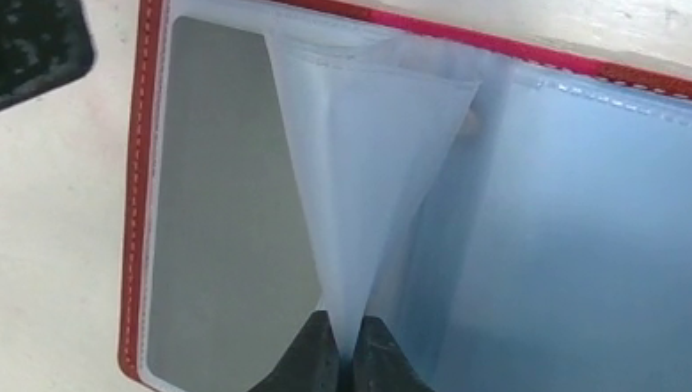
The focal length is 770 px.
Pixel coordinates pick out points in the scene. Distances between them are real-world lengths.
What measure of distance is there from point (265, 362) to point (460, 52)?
8.8cm

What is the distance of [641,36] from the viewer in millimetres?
124

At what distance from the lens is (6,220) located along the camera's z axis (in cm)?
22.1

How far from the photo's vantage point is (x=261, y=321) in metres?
0.179

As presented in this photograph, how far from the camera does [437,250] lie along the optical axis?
0.470ft

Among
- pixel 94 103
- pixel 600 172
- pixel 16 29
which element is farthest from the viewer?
pixel 94 103

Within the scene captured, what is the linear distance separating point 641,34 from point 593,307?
0.046m

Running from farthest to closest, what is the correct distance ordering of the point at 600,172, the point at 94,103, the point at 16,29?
1. the point at 94,103
2. the point at 600,172
3. the point at 16,29

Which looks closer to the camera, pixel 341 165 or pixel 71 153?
pixel 341 165

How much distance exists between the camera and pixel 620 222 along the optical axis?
126 mm

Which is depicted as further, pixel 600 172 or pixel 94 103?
pixel 94 103

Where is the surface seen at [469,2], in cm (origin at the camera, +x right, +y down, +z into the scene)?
(2.2, -3.4, 13.8)

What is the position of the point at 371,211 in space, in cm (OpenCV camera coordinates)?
(0.4, 0.3, 13.0)

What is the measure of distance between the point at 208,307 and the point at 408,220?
0.229ft

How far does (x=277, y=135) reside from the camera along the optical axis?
164mm

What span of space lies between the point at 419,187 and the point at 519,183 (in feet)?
0.057

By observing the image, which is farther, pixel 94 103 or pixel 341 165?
pixel 94 103

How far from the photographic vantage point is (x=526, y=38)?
0.134 meters

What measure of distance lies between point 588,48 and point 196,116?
88 mm

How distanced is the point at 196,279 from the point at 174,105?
0.137 ft

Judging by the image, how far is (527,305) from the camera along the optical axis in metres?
0.137

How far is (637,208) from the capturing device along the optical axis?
0.124 metres

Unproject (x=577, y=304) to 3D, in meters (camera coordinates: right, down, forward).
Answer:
(0.040, 0.019, 0.132)
